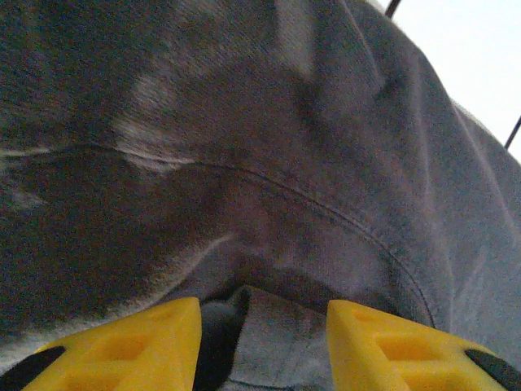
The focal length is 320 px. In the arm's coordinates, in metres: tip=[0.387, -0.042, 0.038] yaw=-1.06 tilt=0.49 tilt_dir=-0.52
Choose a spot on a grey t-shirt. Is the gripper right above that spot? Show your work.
Grey t-shirt: pixel (245, 163)
Spot straight below the gripper: (250, 297)
Error right in the image ≈ 0.001 m
Error up in the image ≈ 0.042 m
Image right, in the arm's axes = (cos(yaw), sin(yaw)) = (cos(-1.06), sin(-1.06)) = (0.489, -0.872)
Image up, in the arm's axes = (-sin(yaw), cos(yaw)) = (0.872, 0.489)
Move = error right × image right + error up × image up = 0.001 × (0.489, -0.872) + 0.042 × (0.872, 0.489) = (0.037, 0.020) m
New position = tip + move = (0.387, -0.042) + (0.037, 0.020) = (0.424, -0.022) m
Length of the move = √(0.037² + 0.020²) = 0.042 m
Lined up (within 0.02 m)? 0.042 ≥ 0.02, so no
